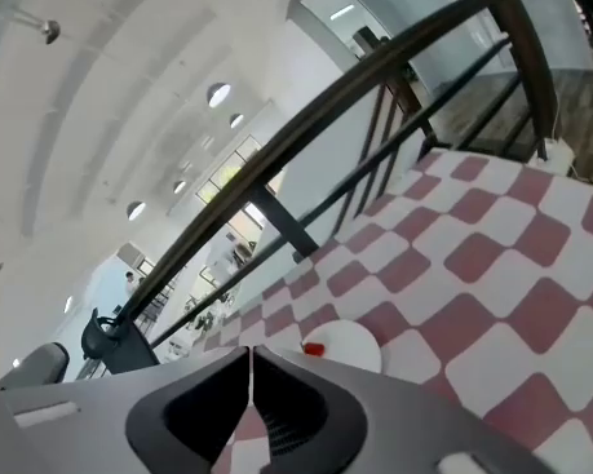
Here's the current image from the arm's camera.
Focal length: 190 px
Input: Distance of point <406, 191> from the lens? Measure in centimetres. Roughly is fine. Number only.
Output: 45
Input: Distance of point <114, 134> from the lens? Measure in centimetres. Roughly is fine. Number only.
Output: 251
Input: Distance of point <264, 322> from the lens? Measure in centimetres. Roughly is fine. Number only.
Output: 47
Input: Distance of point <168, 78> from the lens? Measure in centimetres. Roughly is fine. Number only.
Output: 270
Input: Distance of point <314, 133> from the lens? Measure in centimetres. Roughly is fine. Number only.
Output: 50
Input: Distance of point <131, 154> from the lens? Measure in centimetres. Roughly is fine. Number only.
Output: 328
